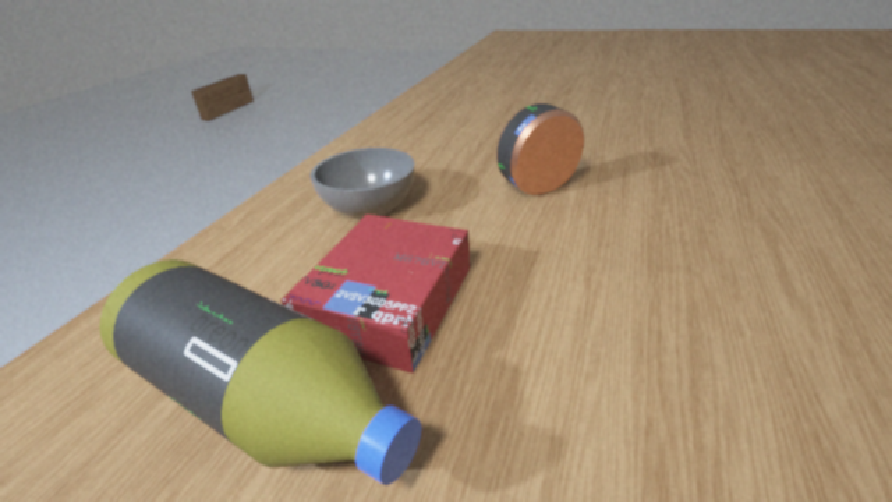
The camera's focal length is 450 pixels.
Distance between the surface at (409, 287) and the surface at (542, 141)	21.4 centimeters
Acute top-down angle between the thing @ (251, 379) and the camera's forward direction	56°
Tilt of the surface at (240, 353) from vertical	69°
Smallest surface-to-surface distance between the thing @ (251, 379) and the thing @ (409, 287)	0.8 centimeters
